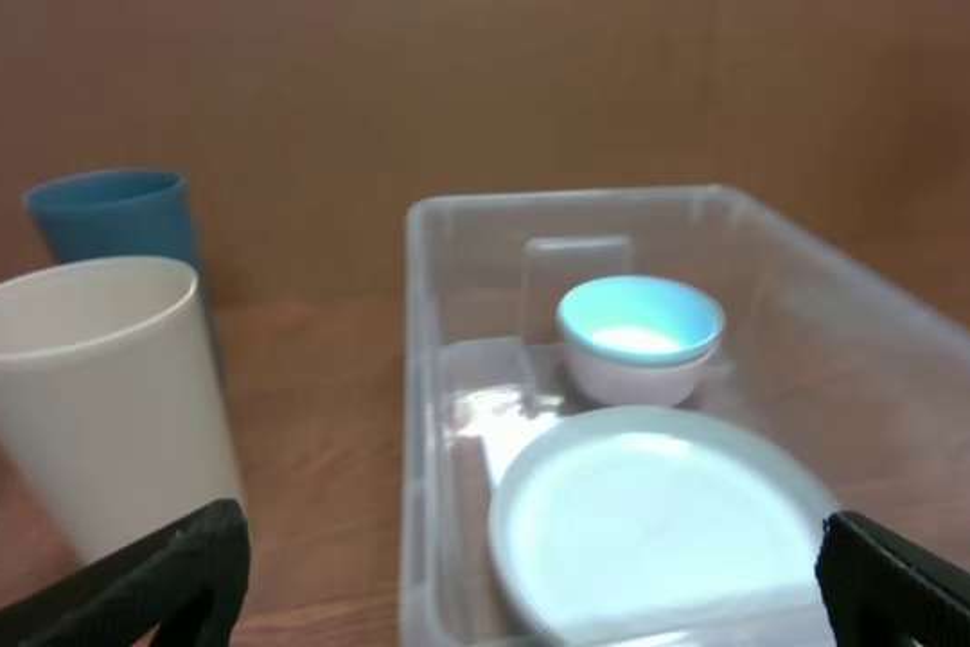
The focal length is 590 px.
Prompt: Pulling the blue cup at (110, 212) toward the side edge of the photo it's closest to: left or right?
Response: left

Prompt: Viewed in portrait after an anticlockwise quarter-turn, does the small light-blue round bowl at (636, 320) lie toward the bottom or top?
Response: top

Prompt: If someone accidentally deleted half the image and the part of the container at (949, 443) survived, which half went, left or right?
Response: left

